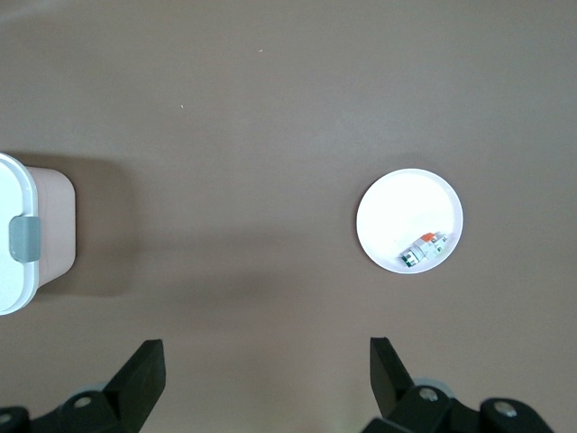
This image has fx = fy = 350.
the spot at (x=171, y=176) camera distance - 62.8 cm
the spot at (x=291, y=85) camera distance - 60.4 cm
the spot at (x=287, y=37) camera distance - 59.4 cm
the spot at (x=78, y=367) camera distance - 67.7 cm
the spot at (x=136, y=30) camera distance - 60.0 cm
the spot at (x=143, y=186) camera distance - 63.1 cm
